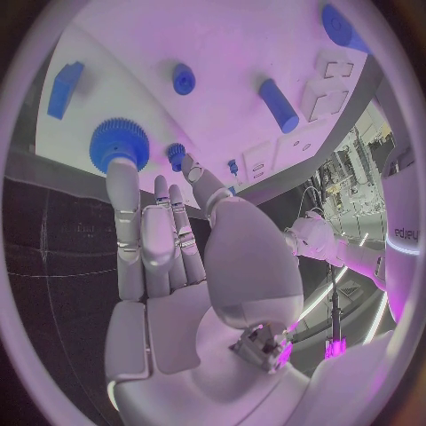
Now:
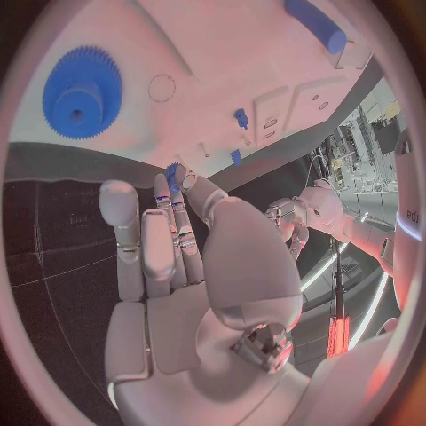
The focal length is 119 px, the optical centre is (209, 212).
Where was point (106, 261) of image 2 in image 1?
[109, 272]
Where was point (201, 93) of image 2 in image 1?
[201, 152]
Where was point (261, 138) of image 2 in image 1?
[251, 177]
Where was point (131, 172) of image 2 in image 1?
[144, 201]
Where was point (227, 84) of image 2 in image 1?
[221, 146]
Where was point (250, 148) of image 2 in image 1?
[243, 186]
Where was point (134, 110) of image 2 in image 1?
[154, 161]
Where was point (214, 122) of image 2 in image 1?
[211, 170]
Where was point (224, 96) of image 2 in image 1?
[219, 153]
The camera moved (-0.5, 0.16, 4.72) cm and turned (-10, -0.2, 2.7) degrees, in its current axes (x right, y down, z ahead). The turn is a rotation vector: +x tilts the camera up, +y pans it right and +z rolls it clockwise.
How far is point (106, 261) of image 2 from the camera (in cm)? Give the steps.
Match in image 1: (109, 272)
Lens distortion: too large to triangulate
Estimated depth ≈ 45.0 cm
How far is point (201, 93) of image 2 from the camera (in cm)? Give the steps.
Match in image 1: (201, 152)
Lens distortion: too large to triangulate
Estimated depth ≈ 9.3 cm
